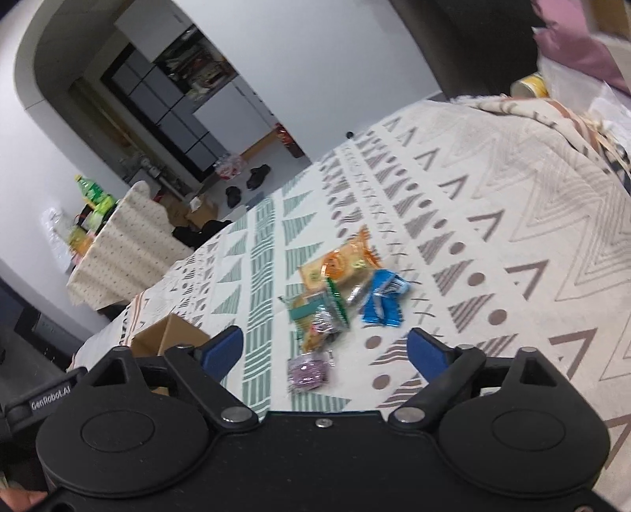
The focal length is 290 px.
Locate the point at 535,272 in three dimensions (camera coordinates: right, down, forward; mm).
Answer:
(192, 12, 216)

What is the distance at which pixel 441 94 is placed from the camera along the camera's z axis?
1353 millimetres

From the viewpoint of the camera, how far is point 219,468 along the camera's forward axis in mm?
40

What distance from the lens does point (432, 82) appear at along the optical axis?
4.310ft

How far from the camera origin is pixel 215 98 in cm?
226.0

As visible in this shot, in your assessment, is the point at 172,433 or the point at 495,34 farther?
the point at 495,34

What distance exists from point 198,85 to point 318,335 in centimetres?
300.2

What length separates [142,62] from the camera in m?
2.187

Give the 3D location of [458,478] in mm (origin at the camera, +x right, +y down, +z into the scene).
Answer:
(23, 38, 36)

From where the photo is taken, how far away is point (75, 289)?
0.839 meters

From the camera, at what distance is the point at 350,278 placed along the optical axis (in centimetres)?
31.7

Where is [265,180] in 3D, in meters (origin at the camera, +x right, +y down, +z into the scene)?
(-0.422, -0.569, 2.067)

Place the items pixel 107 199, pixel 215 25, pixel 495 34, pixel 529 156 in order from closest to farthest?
pixel 529 156, pixel 495 34, pixel 107 199, pixel 215 25

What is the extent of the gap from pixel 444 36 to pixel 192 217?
6.856 ft

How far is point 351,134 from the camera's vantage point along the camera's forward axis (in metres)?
1.503

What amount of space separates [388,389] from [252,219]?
1.720ft

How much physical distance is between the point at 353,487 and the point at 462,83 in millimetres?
666

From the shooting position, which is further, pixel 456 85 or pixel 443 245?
pixel 456 85

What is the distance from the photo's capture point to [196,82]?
2397mm

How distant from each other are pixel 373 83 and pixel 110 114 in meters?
3.040

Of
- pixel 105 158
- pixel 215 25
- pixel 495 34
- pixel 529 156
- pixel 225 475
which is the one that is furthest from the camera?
pixel 105 158

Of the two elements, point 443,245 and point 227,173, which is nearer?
point 443,245

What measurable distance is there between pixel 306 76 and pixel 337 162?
993mm
